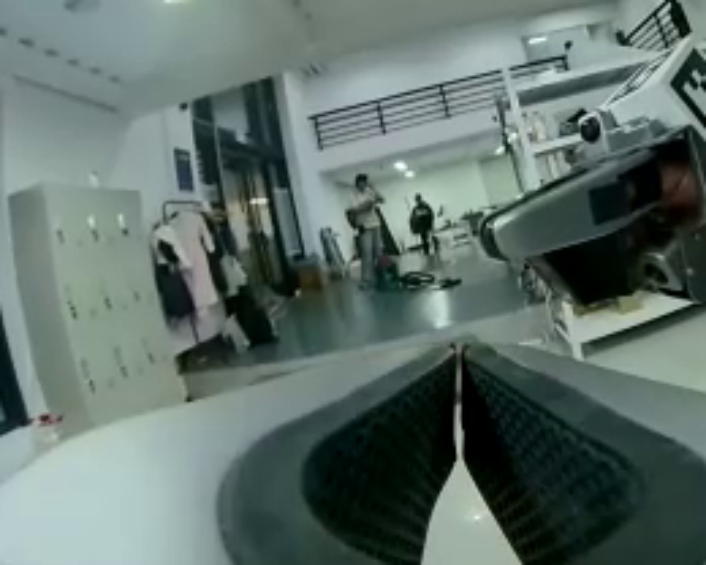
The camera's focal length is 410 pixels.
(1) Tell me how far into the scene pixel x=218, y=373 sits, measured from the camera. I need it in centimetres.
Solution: 378.4
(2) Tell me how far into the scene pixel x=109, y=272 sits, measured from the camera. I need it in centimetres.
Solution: 285.0
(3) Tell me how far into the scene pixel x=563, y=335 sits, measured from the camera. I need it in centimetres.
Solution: 286.9
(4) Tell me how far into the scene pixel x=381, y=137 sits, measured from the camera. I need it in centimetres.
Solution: 465.1
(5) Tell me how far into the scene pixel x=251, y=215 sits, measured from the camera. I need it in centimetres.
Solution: 493.4
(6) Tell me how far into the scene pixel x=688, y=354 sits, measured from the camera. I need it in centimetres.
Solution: 202.4
